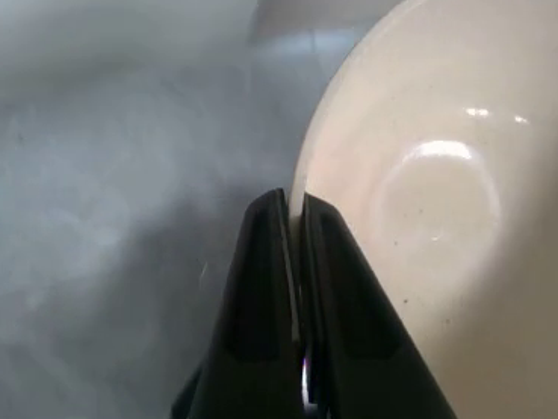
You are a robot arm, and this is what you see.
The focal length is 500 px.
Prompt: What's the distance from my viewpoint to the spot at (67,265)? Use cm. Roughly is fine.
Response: 64cm

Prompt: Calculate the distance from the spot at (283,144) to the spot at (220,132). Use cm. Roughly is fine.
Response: 9cm

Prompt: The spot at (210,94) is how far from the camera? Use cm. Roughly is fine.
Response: 68cm

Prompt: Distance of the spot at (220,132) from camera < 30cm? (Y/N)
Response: N

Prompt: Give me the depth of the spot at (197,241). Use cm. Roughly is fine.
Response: 67cm

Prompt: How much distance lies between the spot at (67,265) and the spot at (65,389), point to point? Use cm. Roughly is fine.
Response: 17cm

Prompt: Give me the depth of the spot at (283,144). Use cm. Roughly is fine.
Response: 70cm

